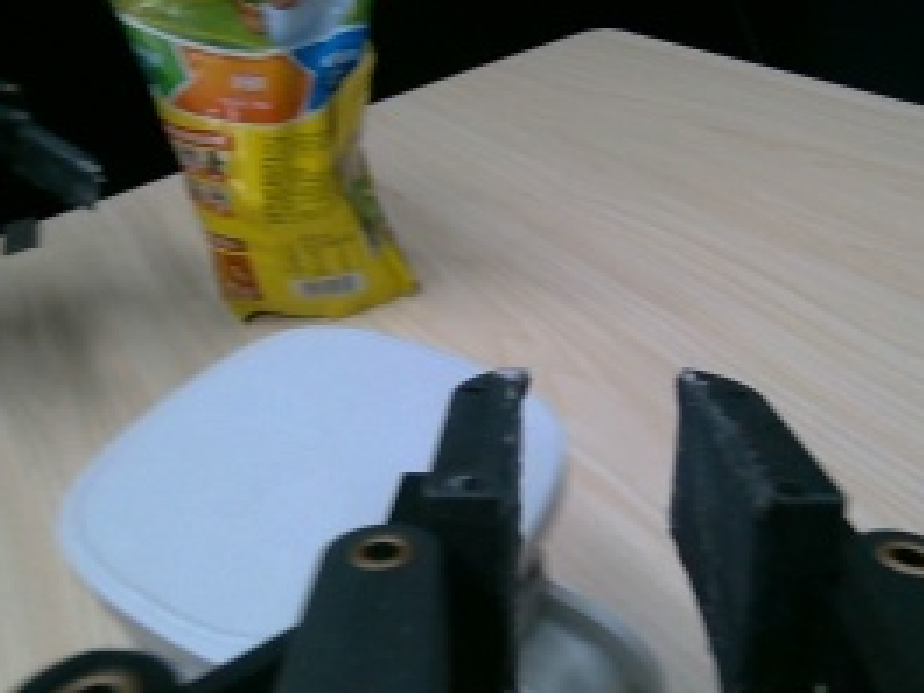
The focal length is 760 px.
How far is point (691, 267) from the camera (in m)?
0.38
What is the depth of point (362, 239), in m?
0.36
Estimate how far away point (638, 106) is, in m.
0.54
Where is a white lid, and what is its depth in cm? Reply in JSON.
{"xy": [260, 467], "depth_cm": 14.2}
